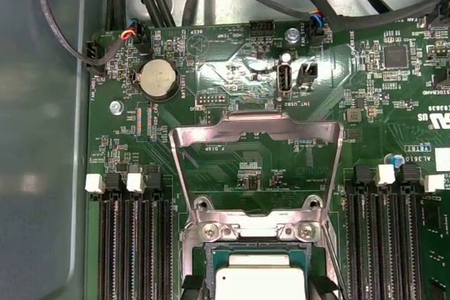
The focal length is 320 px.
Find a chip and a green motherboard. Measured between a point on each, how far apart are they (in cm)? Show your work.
Chip: at (396, 55), depth ≈ 16.4 cm
Green motherboard: at (407, 88), depth ≈ 16.2 cm
Offset across the image ≈ 1.8 cm
Depth offset = 16.4 - 16.2 = 0.2 cm
Distance = √(offset across the image² + depth offset²) = √(1.8² + 0.2²) = 1.8 cm
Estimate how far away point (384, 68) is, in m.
0.164
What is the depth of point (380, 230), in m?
0.153
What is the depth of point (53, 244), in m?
0.147
